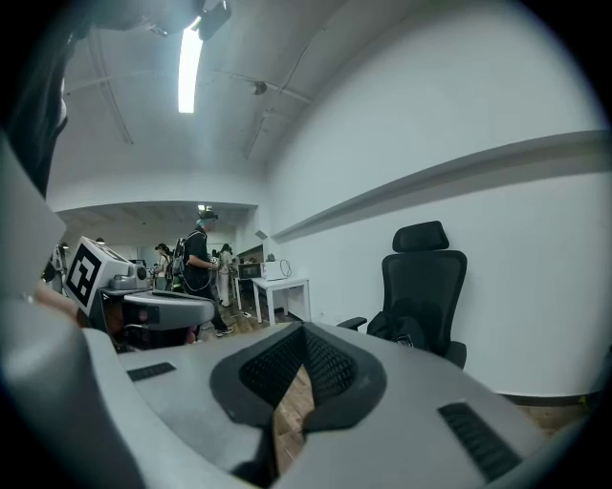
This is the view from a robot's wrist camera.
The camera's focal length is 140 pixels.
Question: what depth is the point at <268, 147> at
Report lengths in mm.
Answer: 2319 millimetres, roughly.

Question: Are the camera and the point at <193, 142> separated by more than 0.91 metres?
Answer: yes

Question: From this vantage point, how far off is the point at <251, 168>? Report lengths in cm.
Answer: About 258.6 centimetres from the camera.

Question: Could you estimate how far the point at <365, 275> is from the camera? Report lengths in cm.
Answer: About 113.3 centimetres from the camera.

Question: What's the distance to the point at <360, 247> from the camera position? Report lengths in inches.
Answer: Around 46.4 inches.

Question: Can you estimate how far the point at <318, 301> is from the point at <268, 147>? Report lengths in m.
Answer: Somewhere around 2.716 metres.

